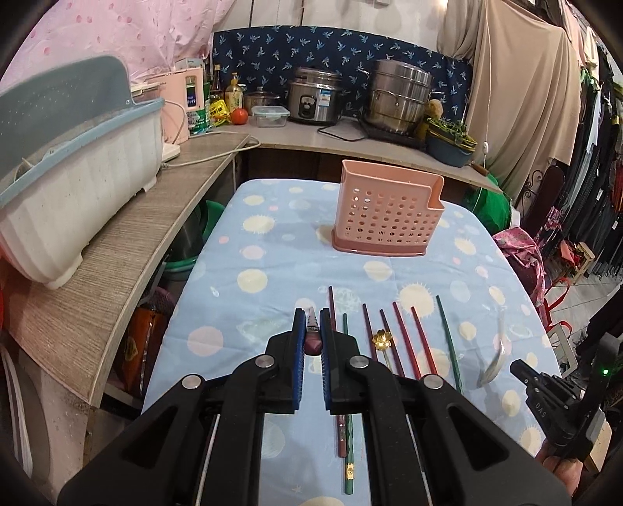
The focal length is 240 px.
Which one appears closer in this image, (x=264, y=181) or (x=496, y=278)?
(x=496, y=278)

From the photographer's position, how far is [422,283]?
0.376 m

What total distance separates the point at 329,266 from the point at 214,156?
1.314 feet

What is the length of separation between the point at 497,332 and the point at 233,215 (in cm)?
55.0

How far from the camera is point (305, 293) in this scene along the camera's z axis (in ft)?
1.134

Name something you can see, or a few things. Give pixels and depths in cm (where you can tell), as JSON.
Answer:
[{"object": "white dish rack", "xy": [78, 175]}, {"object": "rice cooker", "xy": [315, 99], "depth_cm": 86.4}, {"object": "wooden counter", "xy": [129, 234], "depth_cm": 30.1}, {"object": "small gold spoon", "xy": [382, 341], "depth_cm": 28.8}, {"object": "pink perforated utensil holder", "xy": [388, 212], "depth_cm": 36.7}, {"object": "dark purple chopstick", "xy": [312, 331]}]

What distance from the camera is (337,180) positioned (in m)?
0.914

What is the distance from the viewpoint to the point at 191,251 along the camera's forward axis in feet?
2.091

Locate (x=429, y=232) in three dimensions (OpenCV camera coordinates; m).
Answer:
(0.214, -0.037, 0.400)

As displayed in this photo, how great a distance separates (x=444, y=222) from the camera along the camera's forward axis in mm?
540

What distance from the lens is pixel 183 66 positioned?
2.418ft

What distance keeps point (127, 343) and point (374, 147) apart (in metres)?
0.972

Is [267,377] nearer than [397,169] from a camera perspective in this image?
Yes

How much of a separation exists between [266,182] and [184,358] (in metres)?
0.468

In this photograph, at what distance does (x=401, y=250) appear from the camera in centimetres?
42.0

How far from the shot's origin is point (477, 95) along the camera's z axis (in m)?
0.860

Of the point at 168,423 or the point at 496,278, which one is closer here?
the point at 168,423

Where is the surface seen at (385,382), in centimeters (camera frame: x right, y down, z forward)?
(2.2, 3.9, 6.3)
